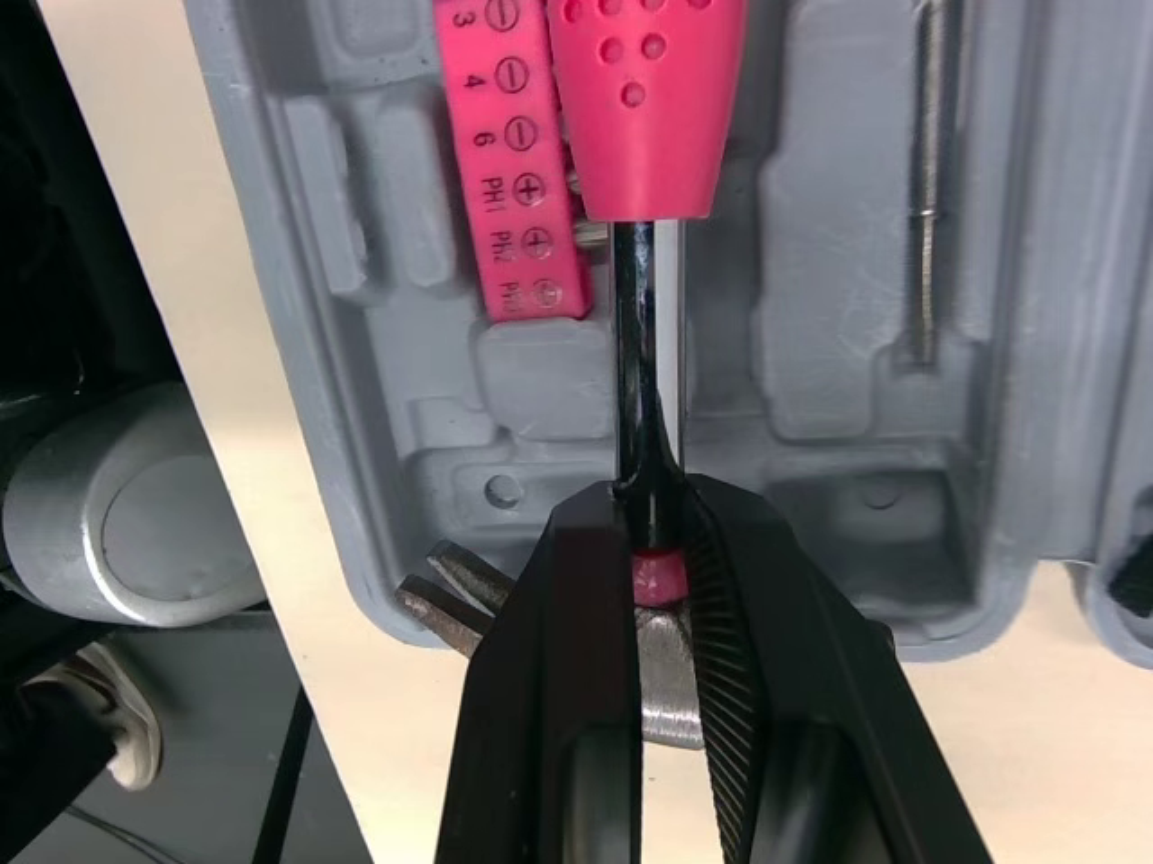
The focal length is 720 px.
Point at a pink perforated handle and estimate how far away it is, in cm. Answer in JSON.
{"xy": [645, 67], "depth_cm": 7.8}
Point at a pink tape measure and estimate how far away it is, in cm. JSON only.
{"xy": [494, 40], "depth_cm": 10.0}
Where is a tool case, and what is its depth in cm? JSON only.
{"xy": [926, 481], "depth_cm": 12.1}
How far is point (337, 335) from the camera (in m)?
0.125
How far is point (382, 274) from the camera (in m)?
0.124
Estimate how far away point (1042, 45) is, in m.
0.091
